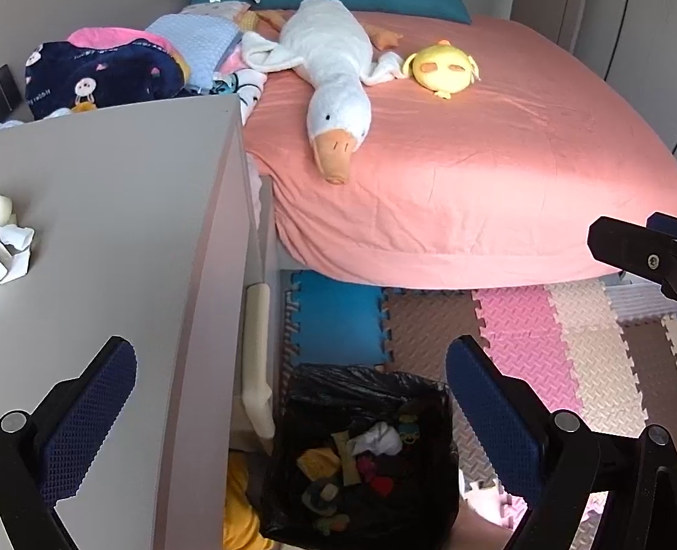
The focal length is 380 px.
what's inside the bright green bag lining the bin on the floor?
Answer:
the bag is actually black, and it has a few small colorful items in it.
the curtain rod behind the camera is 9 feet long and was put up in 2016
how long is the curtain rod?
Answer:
the curtain rod is 9 feet long.
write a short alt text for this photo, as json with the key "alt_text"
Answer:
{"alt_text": "a robot gripper in a bedroom with plush toys on a bed and a lined bin on foam floor tiles"}
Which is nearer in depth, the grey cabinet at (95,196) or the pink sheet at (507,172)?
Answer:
the grey cabinet
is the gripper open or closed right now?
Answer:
it's open
